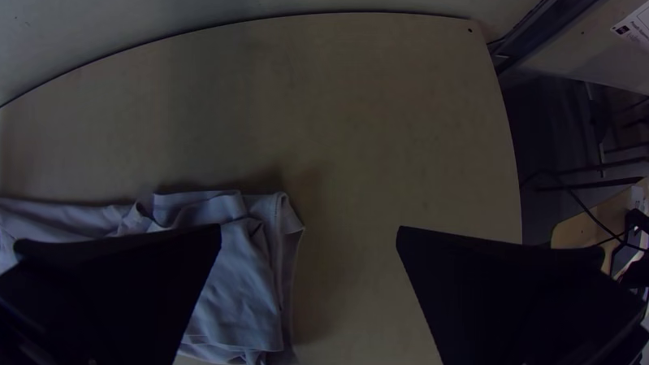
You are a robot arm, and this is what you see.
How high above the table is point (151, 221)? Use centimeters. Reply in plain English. It's 1.7 cm up.
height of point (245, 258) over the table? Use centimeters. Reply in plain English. It's 4.3 cm up.
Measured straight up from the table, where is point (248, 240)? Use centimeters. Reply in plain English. Its height is 4.1 cm.
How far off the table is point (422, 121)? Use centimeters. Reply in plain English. Its height is 0.0 cm.
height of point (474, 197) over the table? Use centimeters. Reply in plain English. It's 0.0 cm up.
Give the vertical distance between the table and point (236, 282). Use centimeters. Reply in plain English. Its height is 4.0 cm.
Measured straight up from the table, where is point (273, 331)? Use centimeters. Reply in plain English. It's 4.5 cm up.
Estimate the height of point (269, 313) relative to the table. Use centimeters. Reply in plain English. It's 4.5 cm up.
